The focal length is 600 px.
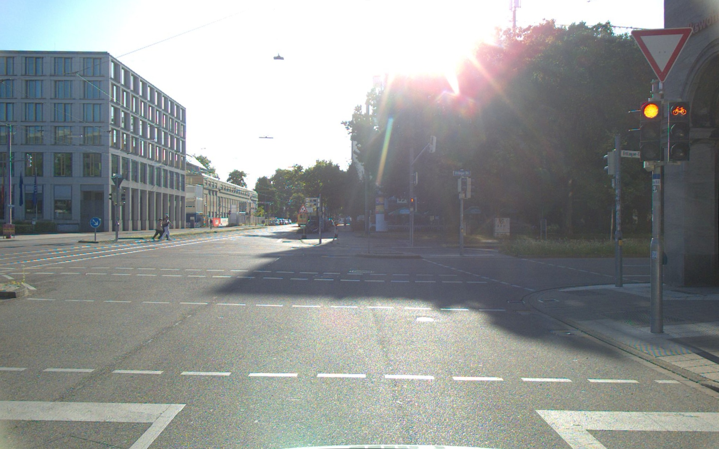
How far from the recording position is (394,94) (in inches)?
1966

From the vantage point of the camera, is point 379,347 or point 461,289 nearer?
point 379,347

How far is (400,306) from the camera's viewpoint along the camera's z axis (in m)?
11.5

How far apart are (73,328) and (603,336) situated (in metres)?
7.61

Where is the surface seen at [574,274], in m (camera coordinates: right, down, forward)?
(6.32, 1.54, 18.30)

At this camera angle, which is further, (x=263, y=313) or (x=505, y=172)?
(x=505, y=172)

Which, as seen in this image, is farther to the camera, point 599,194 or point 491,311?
point 599,194

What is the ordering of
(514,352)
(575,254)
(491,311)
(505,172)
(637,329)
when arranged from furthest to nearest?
(505,172), (575,254), (491,311), (637,329), (514,352)

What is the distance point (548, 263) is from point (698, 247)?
7.89 m

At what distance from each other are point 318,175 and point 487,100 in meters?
35.7

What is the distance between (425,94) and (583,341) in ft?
125

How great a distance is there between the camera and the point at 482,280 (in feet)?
54.7

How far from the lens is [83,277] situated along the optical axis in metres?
15.6

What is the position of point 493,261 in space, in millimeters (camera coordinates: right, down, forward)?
(4815, 1457, 22694)

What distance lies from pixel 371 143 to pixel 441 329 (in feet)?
129

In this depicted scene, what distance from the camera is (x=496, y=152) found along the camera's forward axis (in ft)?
138

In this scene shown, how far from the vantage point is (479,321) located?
9.95m

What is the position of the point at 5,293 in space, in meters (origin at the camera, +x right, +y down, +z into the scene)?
(-6.67, 1.28, 11.19)

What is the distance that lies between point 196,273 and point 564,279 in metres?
10.3

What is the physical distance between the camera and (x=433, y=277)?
17.3m

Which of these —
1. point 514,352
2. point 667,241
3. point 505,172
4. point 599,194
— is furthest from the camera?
point 505,172

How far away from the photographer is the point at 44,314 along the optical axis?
9644 millimetres

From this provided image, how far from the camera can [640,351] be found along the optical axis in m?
7.68
